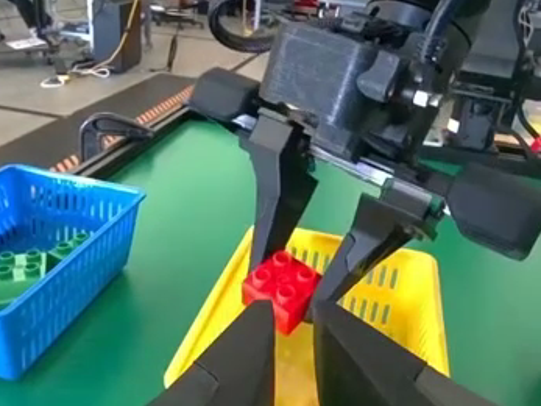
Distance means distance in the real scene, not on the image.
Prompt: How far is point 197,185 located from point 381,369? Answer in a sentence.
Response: Between point 197,185 and point 381,369, the distance is 44.8 centimetres.

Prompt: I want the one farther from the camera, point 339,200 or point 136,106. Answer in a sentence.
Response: Between point 339,200 and point 136,106, the object deeper in the scene is point 136,106.

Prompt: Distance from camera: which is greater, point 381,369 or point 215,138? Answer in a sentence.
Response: Between point 381,369 and point 215,138, the more distant from the lens is point 215,138.

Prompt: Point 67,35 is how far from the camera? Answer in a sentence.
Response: In this image, the depth of point 67,35 is roughly 401.2 centimetres.

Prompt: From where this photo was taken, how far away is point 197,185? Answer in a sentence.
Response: In camera coordinates, point 197,185 has a depth of 50.8 centimetres.

